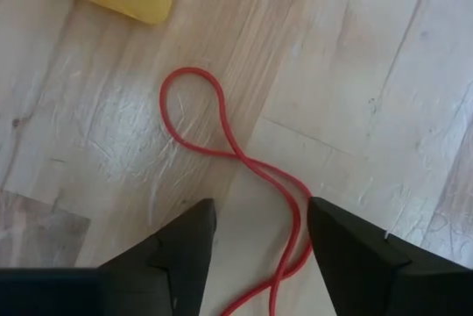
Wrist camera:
Operator: Tell me which way, left or right, the TCP should go for the yellow bin at pixel x=151, y=17.
Robot: Left
Operator: In the wrist cam view, is the yellow bin at pixel x=151, y=17 up or down from where the gripper points, and by how much in meters? A rough figure will do.
Robot: Up 0.07 meters
Operator: distance camera the yellow bin at pixel x=151, y=17
Give it in meters. A rough figure will do.
Robot: 0.09 meters
